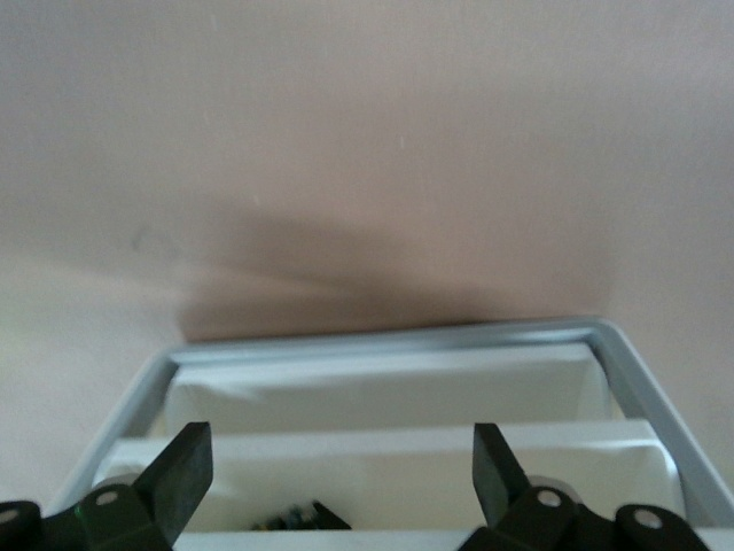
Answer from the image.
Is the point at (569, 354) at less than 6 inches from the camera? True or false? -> false
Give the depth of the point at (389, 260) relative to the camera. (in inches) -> 9.8 inches
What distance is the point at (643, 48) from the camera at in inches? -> 7.2 inches
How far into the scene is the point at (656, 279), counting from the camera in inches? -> 9.6 inches
